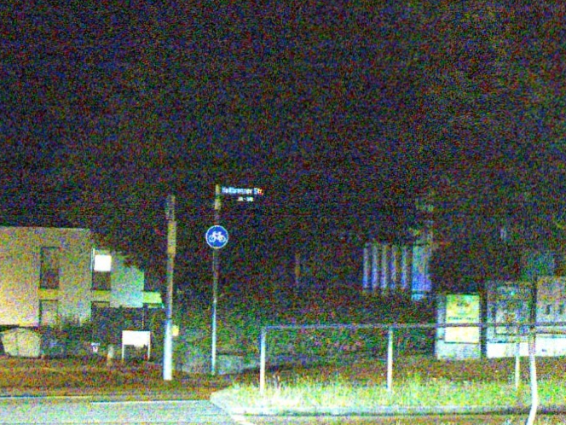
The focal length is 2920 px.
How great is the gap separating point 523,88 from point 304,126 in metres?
7.88

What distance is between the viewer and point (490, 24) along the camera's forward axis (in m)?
51.9

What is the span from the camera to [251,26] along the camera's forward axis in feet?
194

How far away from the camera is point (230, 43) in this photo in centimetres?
5934

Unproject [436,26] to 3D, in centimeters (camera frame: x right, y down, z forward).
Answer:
(309, -375, 5972)

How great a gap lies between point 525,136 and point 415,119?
3.60m

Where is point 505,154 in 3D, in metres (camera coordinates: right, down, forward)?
(4.10, -1.07, 54.52)

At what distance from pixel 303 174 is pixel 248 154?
46.4 inches

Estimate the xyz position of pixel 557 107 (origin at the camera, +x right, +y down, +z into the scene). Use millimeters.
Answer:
(4748, -1806, 51024)

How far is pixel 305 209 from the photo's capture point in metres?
59.2

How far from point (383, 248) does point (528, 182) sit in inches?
746

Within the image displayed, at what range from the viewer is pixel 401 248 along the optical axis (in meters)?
69.9

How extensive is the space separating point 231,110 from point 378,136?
296cm

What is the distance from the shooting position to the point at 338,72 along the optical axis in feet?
191

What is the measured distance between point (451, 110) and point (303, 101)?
3.87m

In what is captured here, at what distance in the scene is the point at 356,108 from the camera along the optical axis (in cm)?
5779

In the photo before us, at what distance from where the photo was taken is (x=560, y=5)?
2067 inches

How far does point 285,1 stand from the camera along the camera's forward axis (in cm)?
5895
